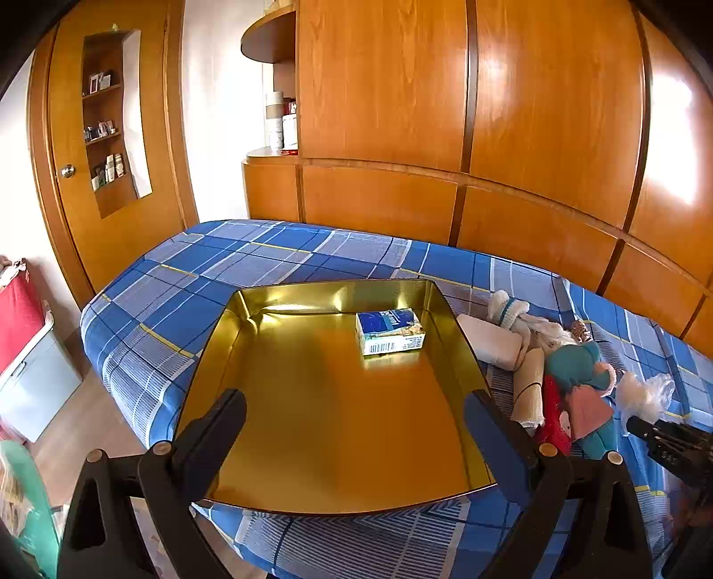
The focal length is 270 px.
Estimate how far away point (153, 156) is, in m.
1.09
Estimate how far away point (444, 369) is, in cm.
29.4
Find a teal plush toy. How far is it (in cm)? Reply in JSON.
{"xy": [575, 364], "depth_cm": 21.9}
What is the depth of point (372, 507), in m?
0.18
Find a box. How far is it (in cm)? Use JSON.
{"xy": [390, 330], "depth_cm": 30.6}
